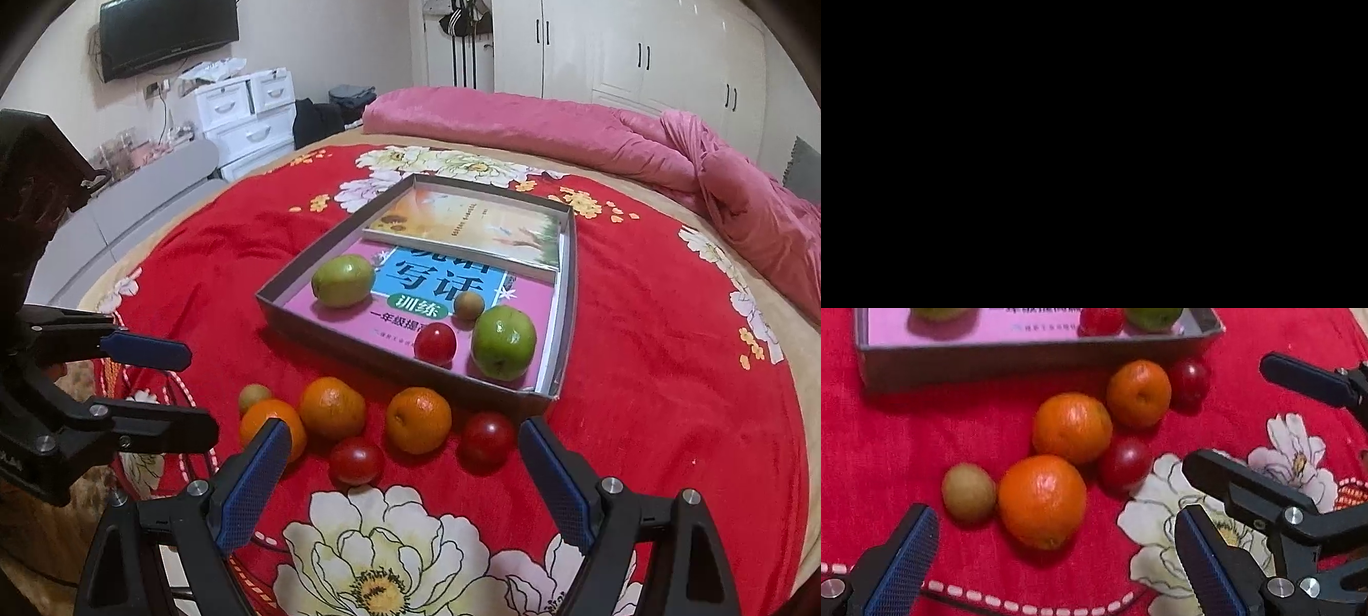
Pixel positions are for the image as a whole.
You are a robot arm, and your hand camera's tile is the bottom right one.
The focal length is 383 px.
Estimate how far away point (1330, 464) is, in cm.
25.9
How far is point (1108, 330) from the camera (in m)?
0.224
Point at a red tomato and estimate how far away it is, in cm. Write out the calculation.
Pixel: (1101, 315)
Opposite edges: (1080, 314), (1124, 314)
Apparent span = 1124 − 1080 = 44 px
Physical span ≈ 2.7 cm
Distance from the camera = focal length × physical span ÷ apparent span = 383 × 2.7 ÷ 44 = 23.5 cm
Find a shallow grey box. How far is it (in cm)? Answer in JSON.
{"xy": [1018, 354], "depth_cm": 19.0}
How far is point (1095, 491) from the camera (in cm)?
20.0
